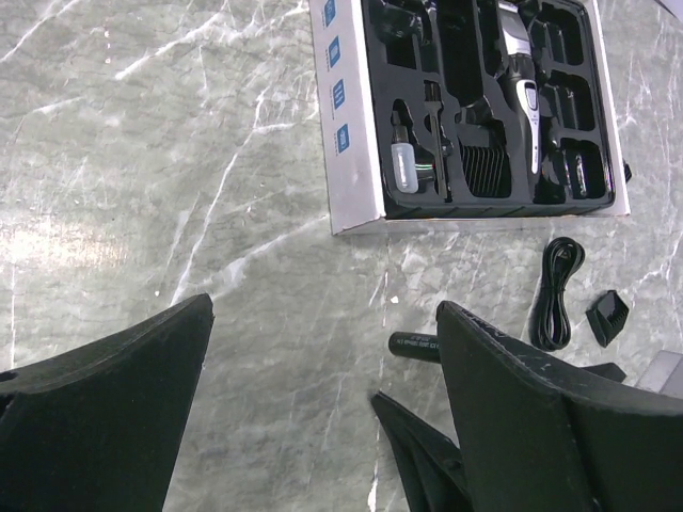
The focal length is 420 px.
As the wrist camera sees it, which direction, left or right, takes the gripper away from contact with the silver-and-black clipper?
=> left
Which half, top or bottom, does the silver-and-black clipper occupy after the frame is given a three-quarter turn anticlockwise?
=> bottom
